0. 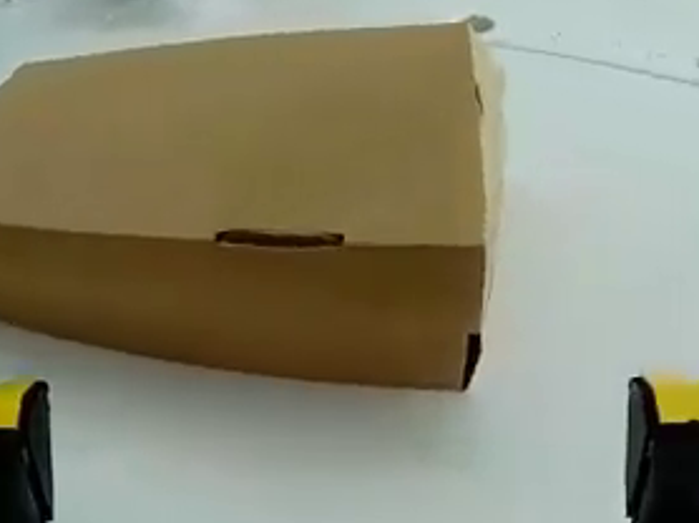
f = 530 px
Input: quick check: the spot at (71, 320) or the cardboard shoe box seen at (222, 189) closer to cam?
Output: The cardboard shoe box seen at (222, 189).
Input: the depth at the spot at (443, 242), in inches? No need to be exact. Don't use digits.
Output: Six inches.
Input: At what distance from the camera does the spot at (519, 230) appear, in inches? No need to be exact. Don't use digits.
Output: Eleven inches.
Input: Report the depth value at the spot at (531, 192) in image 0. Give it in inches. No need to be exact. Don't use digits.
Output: Eleven inches.
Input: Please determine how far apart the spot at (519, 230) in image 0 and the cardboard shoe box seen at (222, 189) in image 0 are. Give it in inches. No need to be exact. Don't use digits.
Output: Six inches.
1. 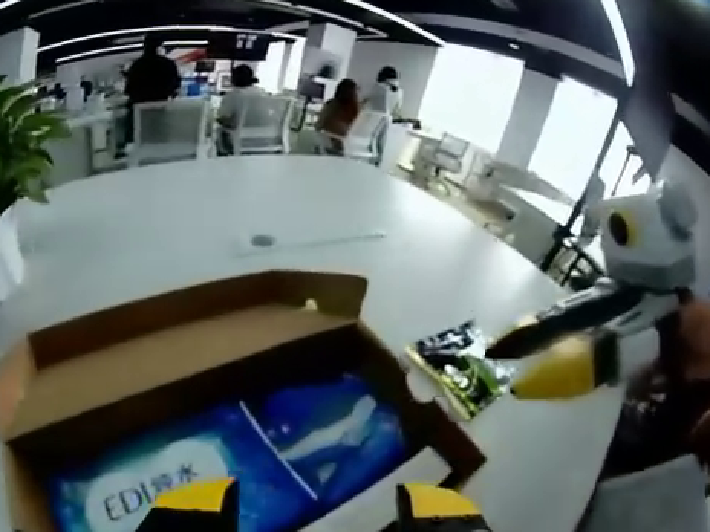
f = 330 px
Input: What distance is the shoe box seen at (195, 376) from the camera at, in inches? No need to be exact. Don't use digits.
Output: Seven inches.
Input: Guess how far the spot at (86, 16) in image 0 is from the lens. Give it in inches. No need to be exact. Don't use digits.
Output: Twenty-six inches.
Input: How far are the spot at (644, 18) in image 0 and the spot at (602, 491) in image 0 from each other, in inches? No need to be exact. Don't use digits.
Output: Seventeen inches.
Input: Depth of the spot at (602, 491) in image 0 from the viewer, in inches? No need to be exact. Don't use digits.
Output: Seven inches.
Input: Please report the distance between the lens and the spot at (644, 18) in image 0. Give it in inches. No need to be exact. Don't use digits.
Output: Sixteen inches.
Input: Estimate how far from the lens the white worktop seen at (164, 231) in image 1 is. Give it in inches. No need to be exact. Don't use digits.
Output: Nineteen inches.
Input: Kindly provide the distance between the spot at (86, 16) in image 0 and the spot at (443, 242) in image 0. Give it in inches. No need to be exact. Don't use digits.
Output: Thirty inches.
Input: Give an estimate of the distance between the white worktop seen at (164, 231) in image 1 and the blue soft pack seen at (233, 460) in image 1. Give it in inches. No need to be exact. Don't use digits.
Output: Eighteen inches.
